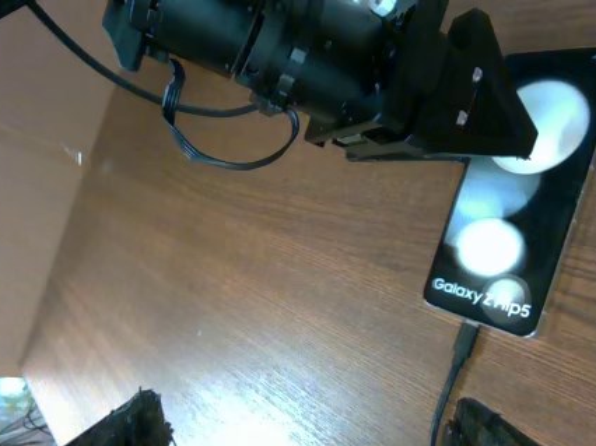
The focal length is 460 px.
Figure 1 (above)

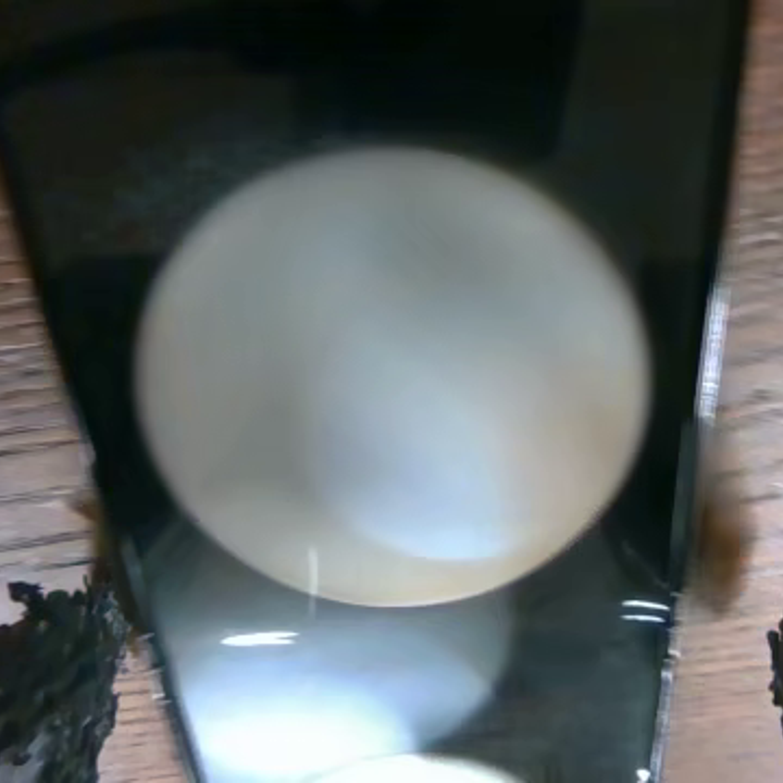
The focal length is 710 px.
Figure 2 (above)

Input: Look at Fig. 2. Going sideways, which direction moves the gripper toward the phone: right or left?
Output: left
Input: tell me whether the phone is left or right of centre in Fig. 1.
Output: right
